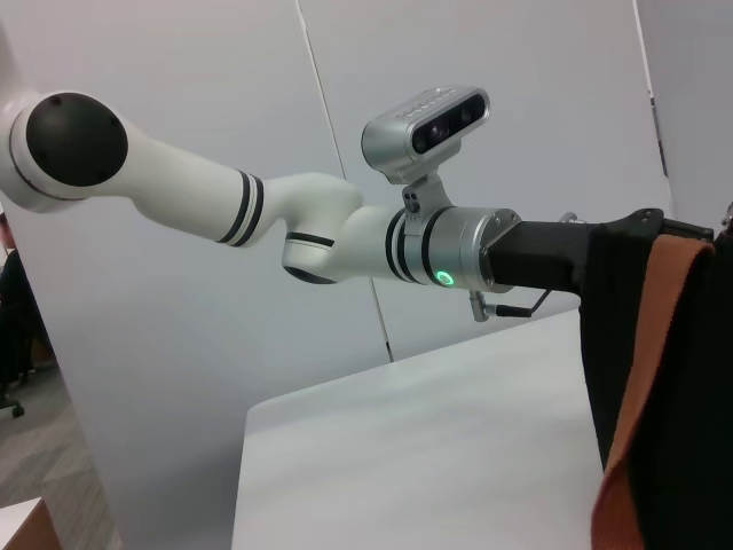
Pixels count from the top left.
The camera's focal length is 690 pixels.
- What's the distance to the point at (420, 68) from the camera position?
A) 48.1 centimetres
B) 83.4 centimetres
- B
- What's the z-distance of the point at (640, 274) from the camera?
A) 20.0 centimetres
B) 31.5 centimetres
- B
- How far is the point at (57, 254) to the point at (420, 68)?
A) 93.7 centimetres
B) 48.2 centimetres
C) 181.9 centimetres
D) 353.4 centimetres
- B
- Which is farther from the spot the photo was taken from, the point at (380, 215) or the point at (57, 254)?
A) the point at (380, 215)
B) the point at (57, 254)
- B
